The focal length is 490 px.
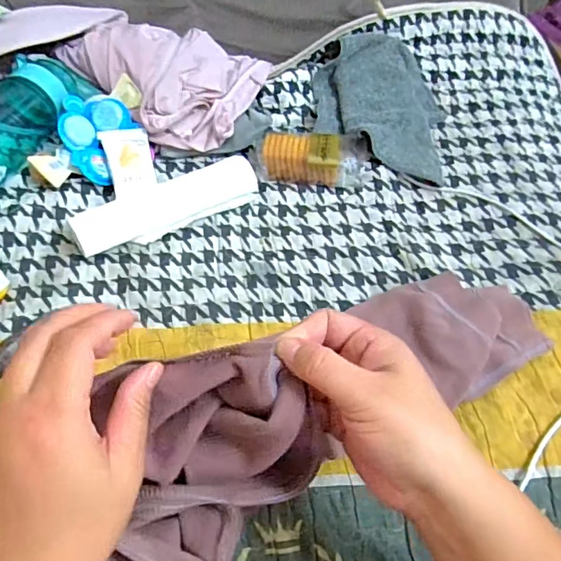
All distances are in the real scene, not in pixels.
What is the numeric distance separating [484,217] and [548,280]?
96 millimetres

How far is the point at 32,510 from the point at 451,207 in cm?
47.7

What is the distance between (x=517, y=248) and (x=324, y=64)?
13.35 inches

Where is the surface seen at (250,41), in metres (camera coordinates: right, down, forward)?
(-0.041, -0.323, 0.669)

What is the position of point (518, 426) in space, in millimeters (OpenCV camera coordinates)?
(192, 118, 400)

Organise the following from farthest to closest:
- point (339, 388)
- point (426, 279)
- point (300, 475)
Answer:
point (426, 279) → point (300, 475) → point (339, 388)

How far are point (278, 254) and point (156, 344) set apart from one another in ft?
0.505

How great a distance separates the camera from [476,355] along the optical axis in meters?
0.400

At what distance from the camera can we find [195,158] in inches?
22.62

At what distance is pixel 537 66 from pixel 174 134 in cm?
50.9

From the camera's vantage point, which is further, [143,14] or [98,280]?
[143,14]

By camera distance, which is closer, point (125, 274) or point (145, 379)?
point (145, 379)

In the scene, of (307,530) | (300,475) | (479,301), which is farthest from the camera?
(479,301)

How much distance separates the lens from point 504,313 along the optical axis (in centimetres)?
43.5

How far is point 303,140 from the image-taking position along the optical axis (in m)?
0.542

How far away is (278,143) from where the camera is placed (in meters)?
0.544

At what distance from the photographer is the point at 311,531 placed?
1.194 ft

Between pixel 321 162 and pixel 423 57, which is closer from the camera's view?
pixel 321 162

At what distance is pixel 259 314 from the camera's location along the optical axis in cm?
46.1

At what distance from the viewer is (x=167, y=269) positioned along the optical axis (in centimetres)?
48.2

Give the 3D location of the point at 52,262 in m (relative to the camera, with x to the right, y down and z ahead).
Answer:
(-0.214, -0.017, 0.464)

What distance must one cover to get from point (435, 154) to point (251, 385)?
42.0 centimetres

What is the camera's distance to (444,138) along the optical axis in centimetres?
60.3
